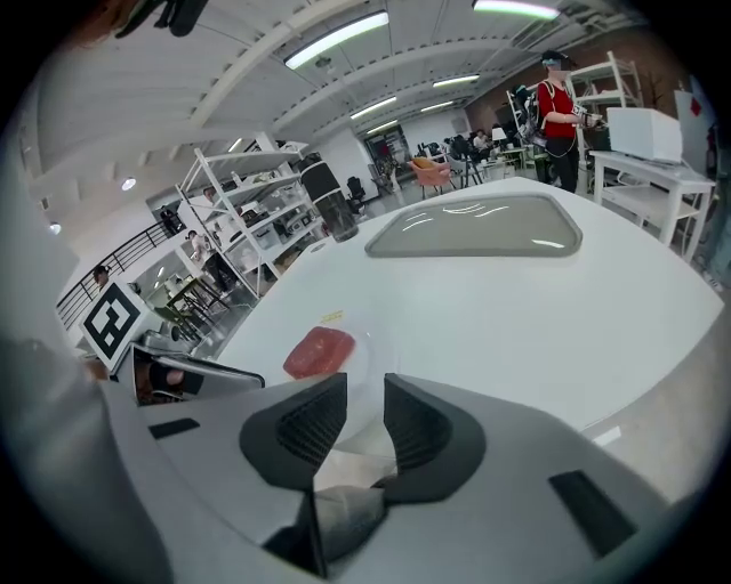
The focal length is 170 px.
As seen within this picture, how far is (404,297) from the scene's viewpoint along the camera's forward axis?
0.212m

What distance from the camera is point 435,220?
34.2 cm

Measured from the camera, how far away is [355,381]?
142 mm

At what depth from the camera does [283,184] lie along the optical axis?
7.731ft

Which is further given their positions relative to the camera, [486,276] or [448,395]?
[486,276]

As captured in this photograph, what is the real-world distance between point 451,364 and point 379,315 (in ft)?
0.324

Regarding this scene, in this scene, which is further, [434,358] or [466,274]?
[466,274]

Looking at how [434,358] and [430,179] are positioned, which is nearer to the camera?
[434,358]

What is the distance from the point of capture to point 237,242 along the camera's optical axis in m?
1.601

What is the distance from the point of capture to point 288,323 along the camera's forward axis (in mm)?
283

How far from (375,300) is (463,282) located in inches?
4.45

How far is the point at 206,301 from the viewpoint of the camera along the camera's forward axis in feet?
10.968

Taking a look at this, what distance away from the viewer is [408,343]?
16.0 centimetres

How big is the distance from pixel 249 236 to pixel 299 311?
1.660 m

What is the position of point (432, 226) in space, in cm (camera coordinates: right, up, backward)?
(13.7, 12.9, -32.5)

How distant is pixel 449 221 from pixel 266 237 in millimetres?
1973

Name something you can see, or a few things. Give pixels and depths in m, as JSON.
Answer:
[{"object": "meat", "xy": [318, 351], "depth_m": 0.166}]

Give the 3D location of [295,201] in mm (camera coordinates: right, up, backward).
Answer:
(-1044, 1345, -2355)
